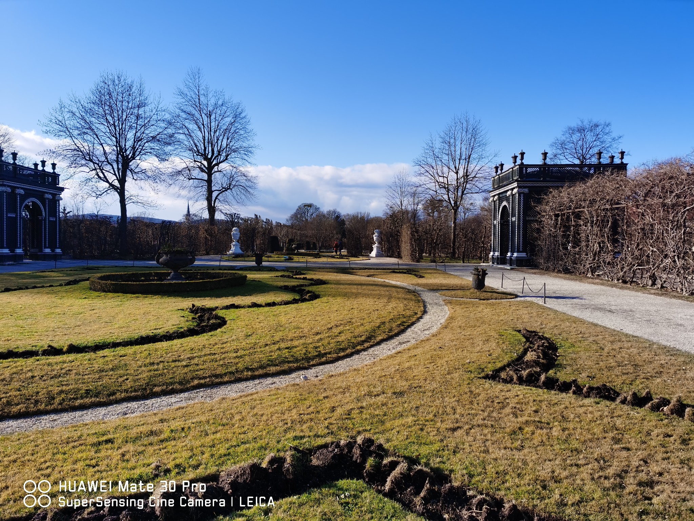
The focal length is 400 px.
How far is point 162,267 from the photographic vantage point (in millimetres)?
23531

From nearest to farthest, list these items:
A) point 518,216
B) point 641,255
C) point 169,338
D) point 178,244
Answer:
point 169,338, point 641,255, point 518,216, point 178,244

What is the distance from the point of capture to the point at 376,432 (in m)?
3.86

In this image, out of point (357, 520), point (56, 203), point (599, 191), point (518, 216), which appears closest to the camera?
point (357, 520)

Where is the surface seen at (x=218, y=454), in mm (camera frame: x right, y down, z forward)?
(-1115, 1676, 3441)

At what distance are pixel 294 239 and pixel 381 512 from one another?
151ft

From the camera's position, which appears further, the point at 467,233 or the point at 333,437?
the point at 467,233

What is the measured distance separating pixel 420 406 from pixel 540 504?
1764mm

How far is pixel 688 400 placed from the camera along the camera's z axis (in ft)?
15.2

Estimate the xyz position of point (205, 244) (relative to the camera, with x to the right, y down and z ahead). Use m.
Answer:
(-14.25, -1.62, 40.06)

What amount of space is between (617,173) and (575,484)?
27233mm

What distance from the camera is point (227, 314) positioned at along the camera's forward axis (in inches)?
381

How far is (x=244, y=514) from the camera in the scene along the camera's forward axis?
9.10 ft

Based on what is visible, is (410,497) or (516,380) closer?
(410,497)

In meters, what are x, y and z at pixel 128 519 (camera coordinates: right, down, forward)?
(-1.44, 1.71, 2.61)

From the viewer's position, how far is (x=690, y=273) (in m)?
13.7

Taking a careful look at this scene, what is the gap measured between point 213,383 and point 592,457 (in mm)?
4365

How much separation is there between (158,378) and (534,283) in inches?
645

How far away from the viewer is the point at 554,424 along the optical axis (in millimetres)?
4043

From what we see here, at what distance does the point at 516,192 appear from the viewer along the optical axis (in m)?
26.6

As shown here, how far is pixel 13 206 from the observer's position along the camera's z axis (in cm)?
2769

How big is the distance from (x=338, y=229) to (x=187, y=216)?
2062 centimetres

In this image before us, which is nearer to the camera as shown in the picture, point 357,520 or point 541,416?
point 357,520
